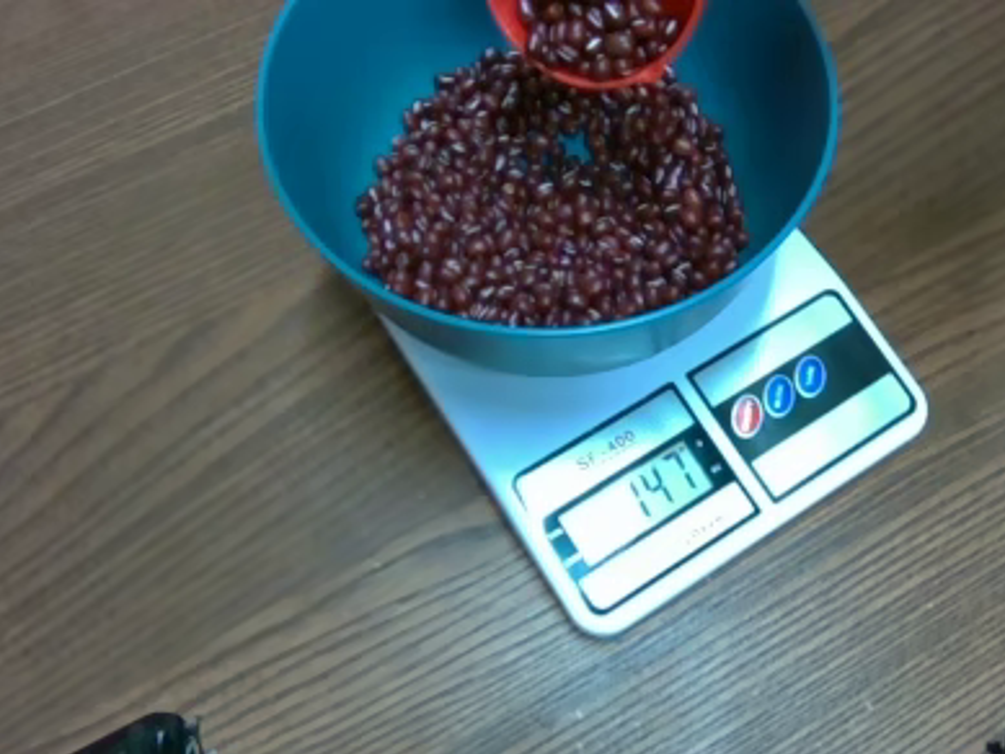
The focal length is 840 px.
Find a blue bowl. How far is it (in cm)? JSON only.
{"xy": [360, 55], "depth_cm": 27.4}
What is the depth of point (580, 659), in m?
0.287
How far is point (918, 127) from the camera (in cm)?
37.0
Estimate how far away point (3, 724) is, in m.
0.273
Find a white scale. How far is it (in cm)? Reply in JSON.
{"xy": [652, 460], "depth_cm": 29.1}
